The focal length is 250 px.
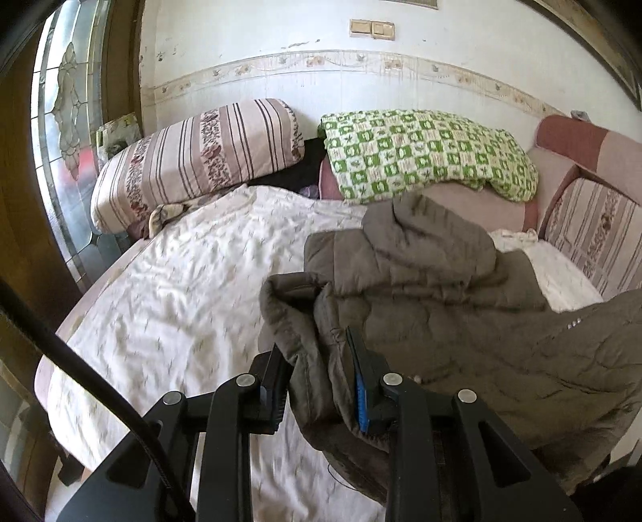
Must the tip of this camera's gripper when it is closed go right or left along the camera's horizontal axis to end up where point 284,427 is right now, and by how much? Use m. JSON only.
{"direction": "left", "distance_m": 0.039}

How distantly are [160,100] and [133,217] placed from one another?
695 millimetres

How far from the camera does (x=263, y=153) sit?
2.160 ft

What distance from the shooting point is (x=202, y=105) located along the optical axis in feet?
2.718

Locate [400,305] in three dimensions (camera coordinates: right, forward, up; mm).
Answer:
(125, 367, -57)

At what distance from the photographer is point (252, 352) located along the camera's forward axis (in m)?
0.319

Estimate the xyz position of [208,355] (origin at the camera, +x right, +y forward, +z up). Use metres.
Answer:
(-0.154, 0.303, -0.120)

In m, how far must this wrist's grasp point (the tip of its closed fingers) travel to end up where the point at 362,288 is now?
0.260

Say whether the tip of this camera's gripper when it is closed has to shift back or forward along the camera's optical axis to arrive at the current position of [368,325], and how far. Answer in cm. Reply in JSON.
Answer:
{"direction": "forward", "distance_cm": 20.0}

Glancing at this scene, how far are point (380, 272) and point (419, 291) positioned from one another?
7.7 cm

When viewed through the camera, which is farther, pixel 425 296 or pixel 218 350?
pixel 425 296

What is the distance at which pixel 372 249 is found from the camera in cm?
42.5

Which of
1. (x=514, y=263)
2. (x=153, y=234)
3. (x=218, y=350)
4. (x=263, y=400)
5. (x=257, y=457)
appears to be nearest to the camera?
(x=263, y=400)

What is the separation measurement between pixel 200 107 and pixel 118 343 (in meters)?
1.020

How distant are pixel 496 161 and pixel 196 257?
856 millimetres

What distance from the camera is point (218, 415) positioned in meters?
0.058

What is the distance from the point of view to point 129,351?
0.289 meters

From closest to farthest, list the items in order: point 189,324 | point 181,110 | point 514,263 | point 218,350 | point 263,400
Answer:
1. point 263,400
2. point 218,350
3. point 189,324
4. point 514,263
5. point 181,110

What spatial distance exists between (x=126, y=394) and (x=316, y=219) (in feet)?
1.990

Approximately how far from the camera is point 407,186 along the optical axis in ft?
2.072

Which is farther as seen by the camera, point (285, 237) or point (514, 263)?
point (285, 237)

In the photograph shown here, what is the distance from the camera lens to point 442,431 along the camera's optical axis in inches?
2.40

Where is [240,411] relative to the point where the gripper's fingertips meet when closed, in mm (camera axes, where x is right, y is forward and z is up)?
(-24, -66, -9)

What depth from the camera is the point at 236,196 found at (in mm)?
700

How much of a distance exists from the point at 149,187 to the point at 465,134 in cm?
96.1

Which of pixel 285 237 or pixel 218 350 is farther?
pixel 285 237

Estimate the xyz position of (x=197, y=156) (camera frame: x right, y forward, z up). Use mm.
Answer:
(-358, 608, 328)
